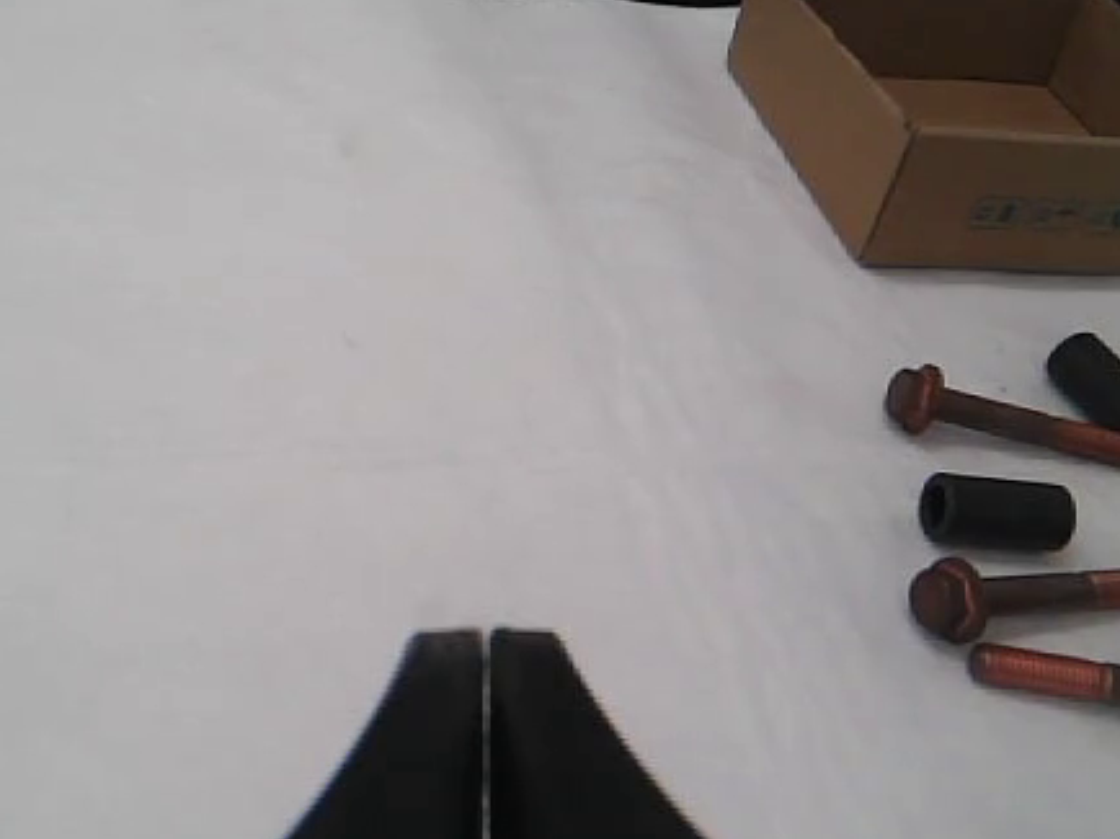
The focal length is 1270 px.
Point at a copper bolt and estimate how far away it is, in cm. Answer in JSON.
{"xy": [920, 401], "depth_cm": 36.1}
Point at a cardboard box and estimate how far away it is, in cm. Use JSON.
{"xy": [943, 163], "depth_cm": 40.7}
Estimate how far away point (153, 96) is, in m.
0.46
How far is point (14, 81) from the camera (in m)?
0.45
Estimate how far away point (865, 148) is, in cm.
42.6
